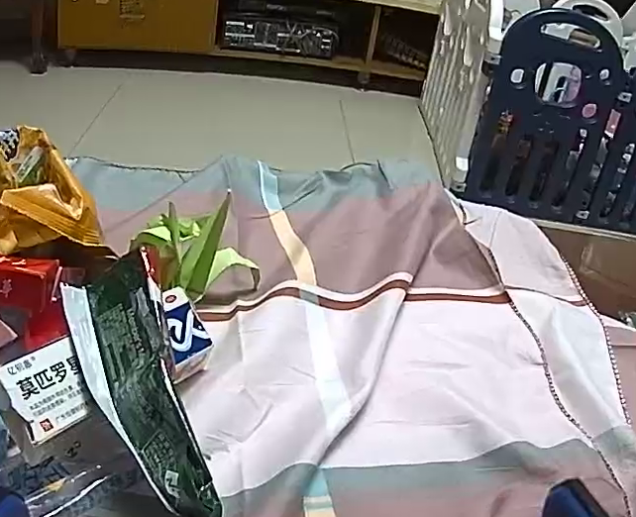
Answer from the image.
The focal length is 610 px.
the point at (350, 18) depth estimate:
219.4 cm
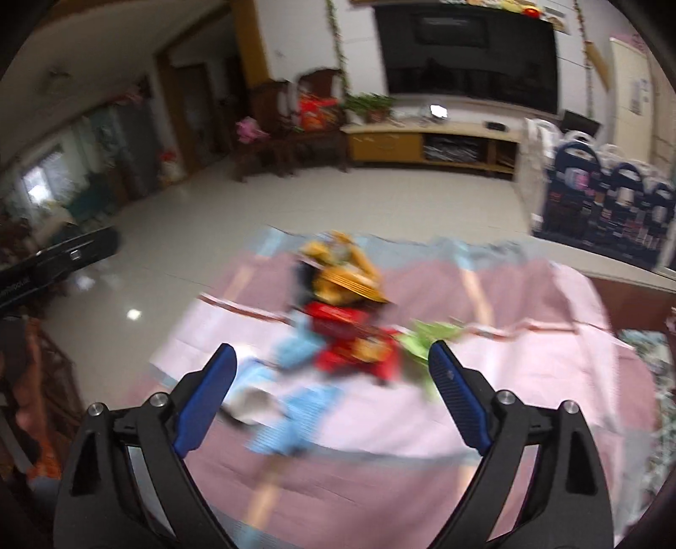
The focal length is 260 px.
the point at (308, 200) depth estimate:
184.6 cm
